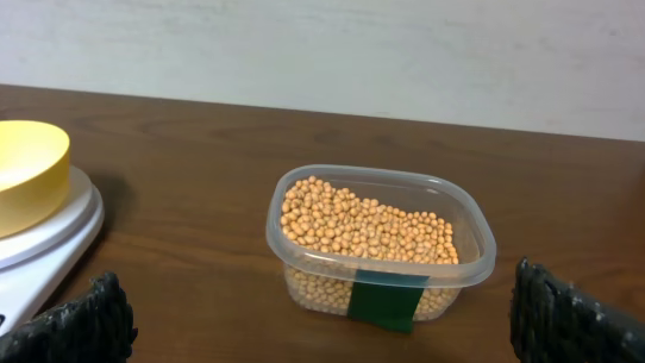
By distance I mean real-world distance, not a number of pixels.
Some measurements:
> How long would a straight line from point (82, 79) to point (526, 285) be?
approx 0.677 m
> Could you check if point (99, 137) is closer to the camera than 1 m? Reply YES or NO.
YES
> Seen from the camera, which is farther off, point (13, 314) or point (425, 72)?
Point (425, 72) is further away.
> From where this photo was taken, how far away is point (199, 156)?
Maybe 0.469 m.
> am i right that point (526, 285) is further from camera than point (440, 133)
Reply YES or NO.
NO
> how far apart point (13, 314) and point (425, 72)
It's about 0.556 m.
> please estimate depth for point (82, 79)
Approximately 0.585 m.
> Calculate the distance from point (199, 156) to point (440, 133).
That's roughly 0.358 m.
